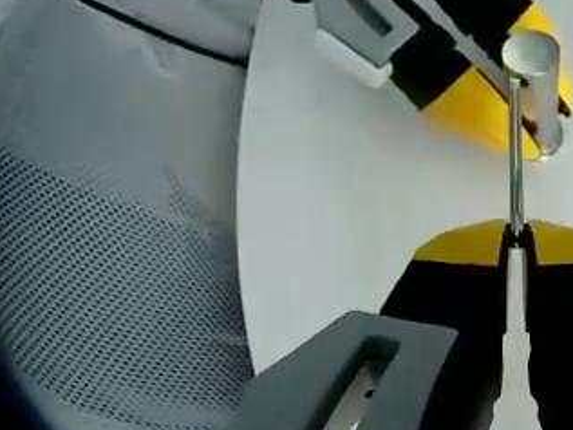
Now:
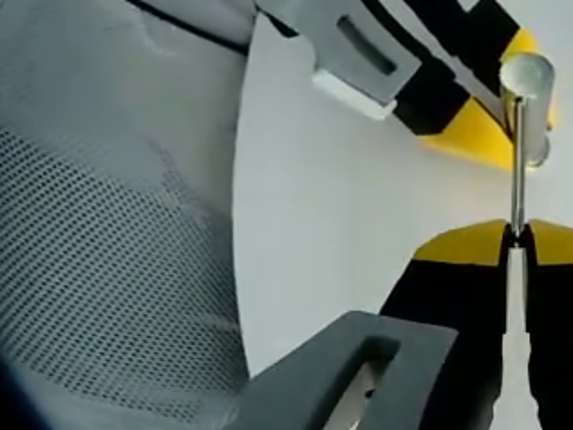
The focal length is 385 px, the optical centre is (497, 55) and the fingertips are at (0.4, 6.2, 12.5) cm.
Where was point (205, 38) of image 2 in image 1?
[208, 56]
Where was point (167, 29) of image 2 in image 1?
[171, 51]
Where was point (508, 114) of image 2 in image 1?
[511, 97]
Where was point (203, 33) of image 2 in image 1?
[206, 51]
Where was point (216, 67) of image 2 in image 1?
[219, 85]
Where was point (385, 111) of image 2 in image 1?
[382, 75]
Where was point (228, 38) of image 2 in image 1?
[230, 54]
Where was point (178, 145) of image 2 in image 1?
[183, 164]
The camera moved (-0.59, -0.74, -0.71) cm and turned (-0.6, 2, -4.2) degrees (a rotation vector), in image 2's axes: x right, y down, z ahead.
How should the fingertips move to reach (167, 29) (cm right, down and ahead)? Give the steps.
Same point in image 1: (171, 51)
Lens distortion: too large to triangulate
Estimated depth ≈ 18.4 cm
Right of the camera ≈ -21.8 cm
Down from the camera ≈ -1.7 cm
Offset = (right, down, depth) - fingertips = (-21.8, -1.7, 18.4) - (0.4, 6.2, 12.5) = (-22.2, -7.9, 5.9) cm
Between the fingers? no
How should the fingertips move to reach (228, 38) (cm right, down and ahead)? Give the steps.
Same point in image 1: (230, 54)
Lens distortion: large, but it mostly cancels out here
Without the rotation = (230, 54) rotated by (0.6, -2, 4.2) degrees = (210, 29)
Shift in x = 210 - 228 = -18 px
Pixels from centre = 210 - 497 = -287 px
Depth = (focal length * move right - pixels from centre * move ahead) / shift = (385 * (-0.59) - (-287) * (-0.71)) / (-18) = (-227.15 - 203.77) / (-18) = -430.92 / (-18) = 23.9 cm
Right of the camera ≈ -20.3 cm
Down from the camera ≈ -1.3 cm
Offset = (right, down, depth) - fingertips = (-20.3, -1.3, 23.9) - (0.4, 6.2, 12.5) = (-20.7, -7.5, 11.4) cm
Between the fingers? no
